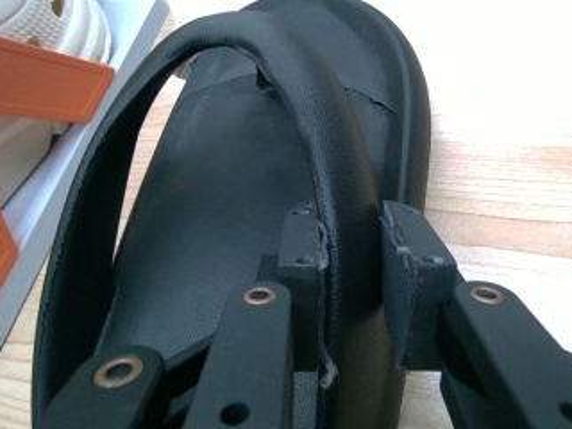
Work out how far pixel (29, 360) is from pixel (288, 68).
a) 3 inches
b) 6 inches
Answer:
b) 6 inches
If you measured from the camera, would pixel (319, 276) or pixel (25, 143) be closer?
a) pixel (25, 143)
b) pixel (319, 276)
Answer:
b) pixel (319, 276)
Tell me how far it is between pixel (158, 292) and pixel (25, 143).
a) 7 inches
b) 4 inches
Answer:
b) 4 inches
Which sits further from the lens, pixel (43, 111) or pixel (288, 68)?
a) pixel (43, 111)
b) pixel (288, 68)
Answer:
a) pixel (43, 111)
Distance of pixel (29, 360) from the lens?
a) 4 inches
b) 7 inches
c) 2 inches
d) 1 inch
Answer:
b) 7 inches
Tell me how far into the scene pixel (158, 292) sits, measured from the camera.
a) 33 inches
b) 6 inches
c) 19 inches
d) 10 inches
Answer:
b) 6 inches
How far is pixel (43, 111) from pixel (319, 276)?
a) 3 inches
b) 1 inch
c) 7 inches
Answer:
c) 7 inches
